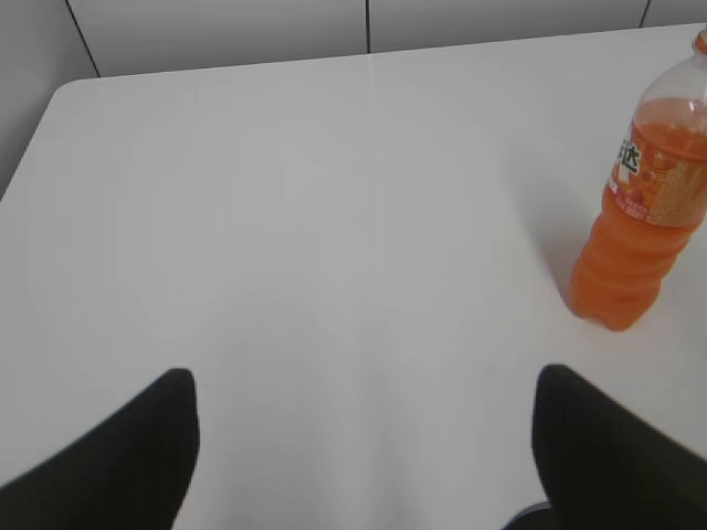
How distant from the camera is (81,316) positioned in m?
0.441

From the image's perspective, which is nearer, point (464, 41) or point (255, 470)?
point (255, 470)

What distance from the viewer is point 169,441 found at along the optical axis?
103 millimetres

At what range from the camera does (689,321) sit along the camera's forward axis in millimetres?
406

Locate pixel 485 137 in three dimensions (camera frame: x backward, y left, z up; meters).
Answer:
(-0.574, -0.139, 0.116)

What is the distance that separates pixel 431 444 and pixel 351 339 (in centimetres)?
9.7

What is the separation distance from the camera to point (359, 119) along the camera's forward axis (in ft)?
2.002

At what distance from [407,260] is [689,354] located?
0.216 meters

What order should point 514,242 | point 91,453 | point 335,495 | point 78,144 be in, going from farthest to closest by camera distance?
point 78,144
point 514,242
point 335,495
point 91,453

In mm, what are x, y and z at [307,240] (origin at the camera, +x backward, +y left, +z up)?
(-486, 41, 6)

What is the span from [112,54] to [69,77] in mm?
65

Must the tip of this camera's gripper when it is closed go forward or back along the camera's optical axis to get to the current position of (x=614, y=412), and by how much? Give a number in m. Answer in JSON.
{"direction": "back", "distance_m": 0.024}

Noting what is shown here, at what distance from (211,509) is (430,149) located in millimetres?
388

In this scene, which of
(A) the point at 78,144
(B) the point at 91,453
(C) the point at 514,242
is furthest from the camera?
(A) the point at 78,144

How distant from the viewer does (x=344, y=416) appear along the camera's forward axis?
14.53 inches

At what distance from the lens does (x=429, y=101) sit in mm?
628

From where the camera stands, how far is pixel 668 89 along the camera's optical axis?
12.03 inches

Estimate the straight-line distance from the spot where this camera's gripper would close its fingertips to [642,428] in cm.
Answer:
5.4

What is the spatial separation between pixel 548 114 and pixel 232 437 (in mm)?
462

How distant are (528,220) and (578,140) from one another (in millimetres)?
135

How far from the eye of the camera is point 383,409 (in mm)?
371

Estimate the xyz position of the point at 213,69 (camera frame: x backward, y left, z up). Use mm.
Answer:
(-709, 181, 231)

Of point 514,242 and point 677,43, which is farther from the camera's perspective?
point 677,43

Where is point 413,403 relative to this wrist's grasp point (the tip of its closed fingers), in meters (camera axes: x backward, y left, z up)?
(-0.252, -0.038, -0.072)

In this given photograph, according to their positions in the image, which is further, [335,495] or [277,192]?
[277,192]

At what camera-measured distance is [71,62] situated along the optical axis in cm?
73.1

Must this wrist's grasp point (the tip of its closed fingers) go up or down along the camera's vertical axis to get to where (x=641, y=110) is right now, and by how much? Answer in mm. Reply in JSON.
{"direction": "up", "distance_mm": 114}
